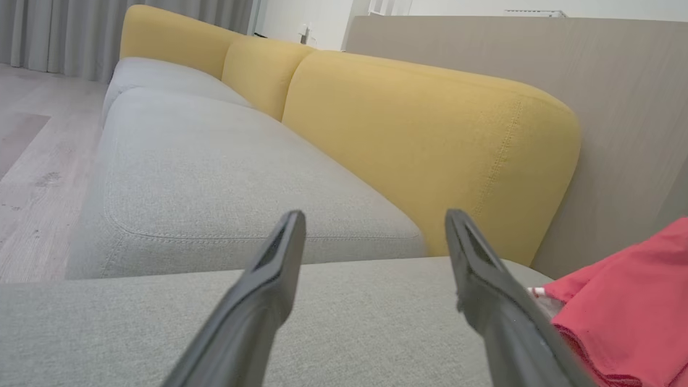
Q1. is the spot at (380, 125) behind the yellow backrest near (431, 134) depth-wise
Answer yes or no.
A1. Yes.

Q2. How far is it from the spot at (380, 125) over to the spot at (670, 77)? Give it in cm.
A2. Best guess: 64.4 cm.

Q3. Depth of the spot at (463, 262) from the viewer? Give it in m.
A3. 0.085 m from the camera.

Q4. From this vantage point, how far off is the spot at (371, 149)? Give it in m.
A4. It's roughly 0.971 m from the lens.

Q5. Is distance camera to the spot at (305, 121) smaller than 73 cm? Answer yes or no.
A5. No.

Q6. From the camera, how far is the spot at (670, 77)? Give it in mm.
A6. Close to 651 mm.

